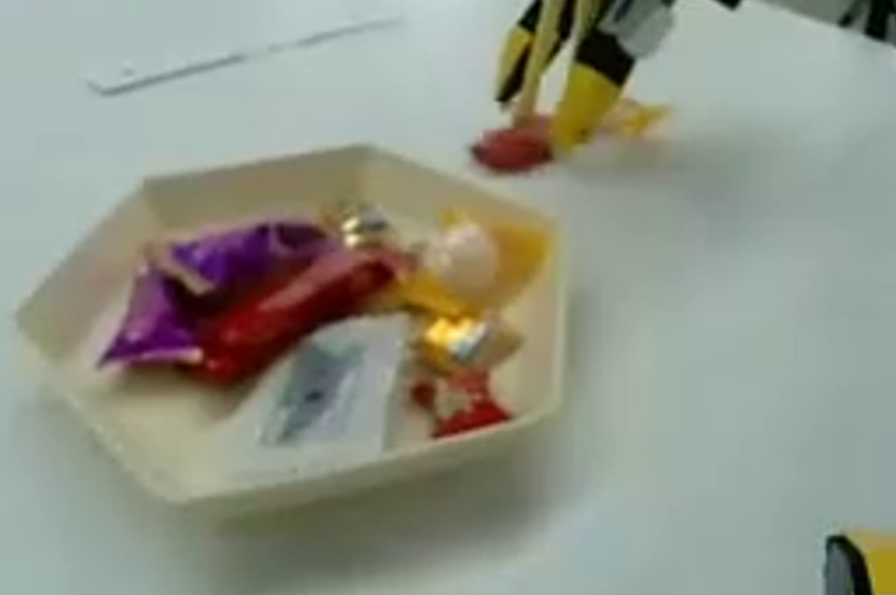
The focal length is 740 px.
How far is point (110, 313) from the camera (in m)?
0.29
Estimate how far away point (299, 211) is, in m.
0.36
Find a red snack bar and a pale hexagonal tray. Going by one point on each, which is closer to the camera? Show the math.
Red snack bar: at (337, 285), depth ≈ 27.5 cm
Pale hexagonal tray: at (155, 421), depth ≈ 24.3 cm
Compare the depths: 24.3 < 27.5
Closer: pale hexagonal tray
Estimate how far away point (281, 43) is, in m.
0.63
